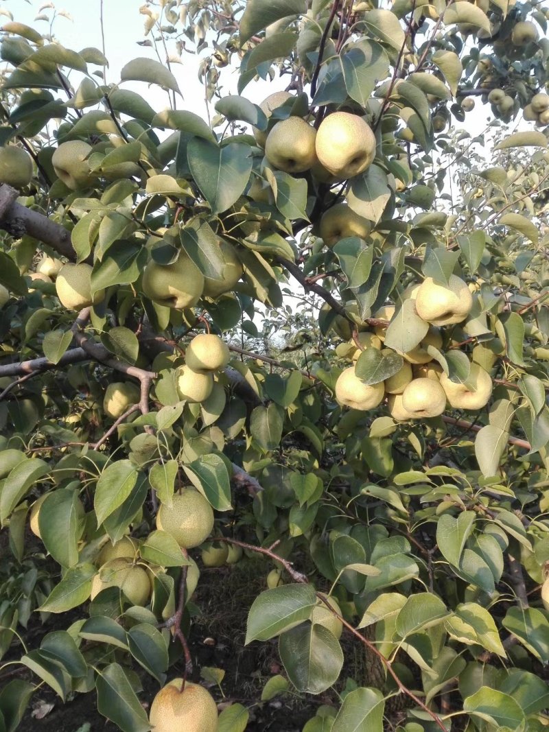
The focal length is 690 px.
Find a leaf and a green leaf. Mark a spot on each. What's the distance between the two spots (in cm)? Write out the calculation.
Leaf: pixel (219, 171), depth ≈ 76.4 cm
Green leaf: pixel (62, 525), depth ≈ 77.5 cm
Gap in the image plane ≈ 43.1 cm
Depth gap = 77.5 − 76.4 = 1.1 cm
Total distance = √(gap in the image plane² + depth gap²) = √(43.1² + 1.1²) = 43.1 cm
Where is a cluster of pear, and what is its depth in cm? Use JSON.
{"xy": [417, 363], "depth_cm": 103.3}
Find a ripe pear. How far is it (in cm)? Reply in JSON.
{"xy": [344, 145], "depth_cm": 83.4}
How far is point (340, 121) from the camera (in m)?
0.845
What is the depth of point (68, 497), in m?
0.797
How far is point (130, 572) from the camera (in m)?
0.789
